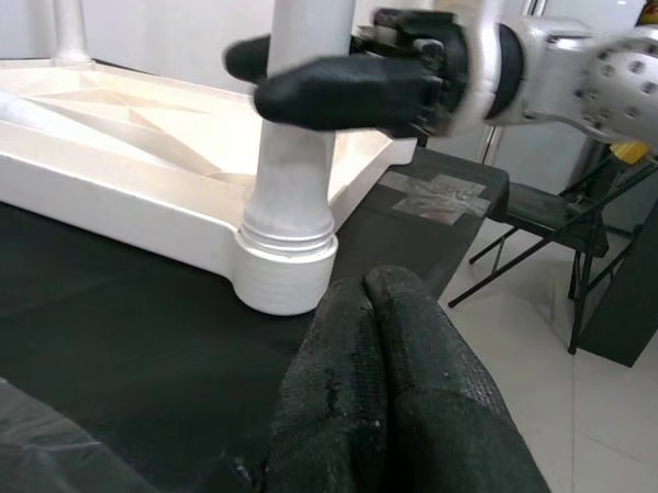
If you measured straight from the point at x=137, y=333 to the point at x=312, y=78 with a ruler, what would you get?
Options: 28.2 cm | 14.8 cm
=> 14.8 cm
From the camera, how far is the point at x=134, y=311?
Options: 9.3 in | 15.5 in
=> 9.3 in
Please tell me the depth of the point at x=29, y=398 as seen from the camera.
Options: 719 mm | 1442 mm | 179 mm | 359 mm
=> 179 mm
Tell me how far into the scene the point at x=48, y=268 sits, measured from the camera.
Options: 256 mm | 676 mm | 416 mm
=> 256 mm
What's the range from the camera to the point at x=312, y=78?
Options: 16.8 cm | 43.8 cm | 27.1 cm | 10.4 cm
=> 16.8 cm
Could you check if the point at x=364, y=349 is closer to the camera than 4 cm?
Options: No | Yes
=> No
